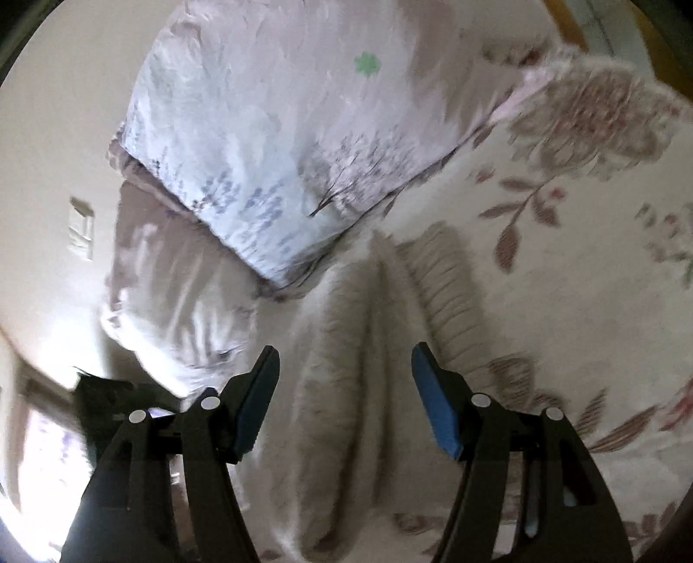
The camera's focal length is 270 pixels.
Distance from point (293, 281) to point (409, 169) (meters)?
0.216m
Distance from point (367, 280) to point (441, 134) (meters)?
0.161m
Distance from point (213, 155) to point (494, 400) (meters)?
0.317m
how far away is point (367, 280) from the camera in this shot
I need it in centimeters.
20.9cm
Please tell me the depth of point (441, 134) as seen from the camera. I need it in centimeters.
21.8cm
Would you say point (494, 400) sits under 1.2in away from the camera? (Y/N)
N
